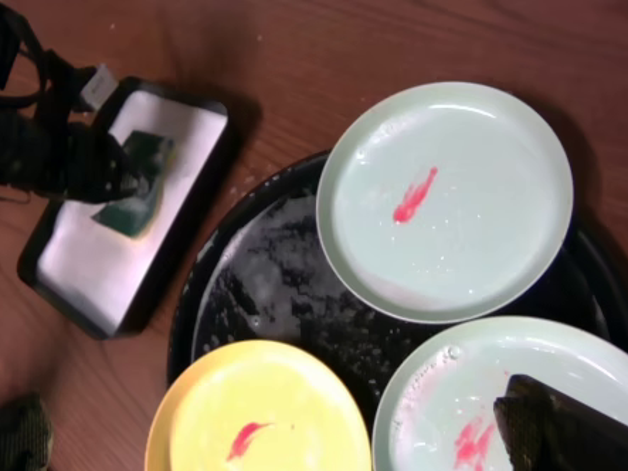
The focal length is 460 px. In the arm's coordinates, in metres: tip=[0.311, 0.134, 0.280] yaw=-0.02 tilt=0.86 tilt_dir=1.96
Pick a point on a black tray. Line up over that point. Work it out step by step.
Black tray: pixel (264, 291)
Going straight down, the gripper lands at: (422, 418)
Error right in the image ~ -0.131 m
Error up in the image ~ 0.109 m
Image right, in the arm's axes = (cos(yaw), sin(yaw)) = (cos(-0.02), sin(-0.02)) = (1.000, -0.020)
Image up, in the arm's axes = (-sin(yaw), cos(yaw)) = (0.020, 1.000)
Move = error right * image right + error up * image up = -0.131 * (1.000, -0.020) + 0.109 * (0.020, 1.000) = (-0.129, 0.112) m
Target = tip + move = (0.311, 0.134) + (-0.129, 0.112) = (0.182, 0.246) m
Length of the move = sqrt((-0.129)**2 + 0.112**2) = 0.171 m
Lined up before moving (within 0.02 m)? 0.171 >= 0.02, so no
